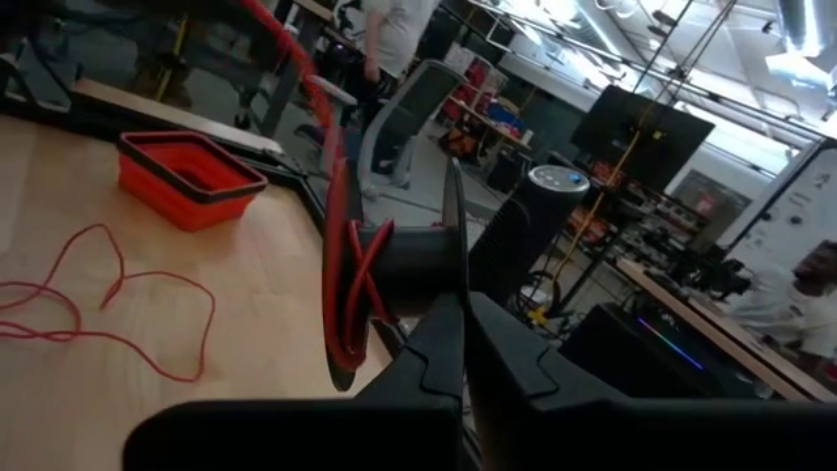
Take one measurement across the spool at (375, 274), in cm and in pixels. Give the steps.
Real span ≈ 3.8 cm
Edges: (323, 274), (467, 276)
Span in the image = √((467 - 323)² + (276 - 274)²) = 144 px
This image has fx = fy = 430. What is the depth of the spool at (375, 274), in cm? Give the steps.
Distance from the camera = focal length × real span / span in the image = 430 × 3.8 / 144 = 11.3 cm
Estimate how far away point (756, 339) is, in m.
2.10
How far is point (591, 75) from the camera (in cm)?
476.4
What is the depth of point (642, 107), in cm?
222.0
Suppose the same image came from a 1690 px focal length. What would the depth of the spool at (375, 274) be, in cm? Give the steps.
Distance from the camera = focal length × real span / span in the image = 1690 × 3.8 / 144 = 44.6 cm
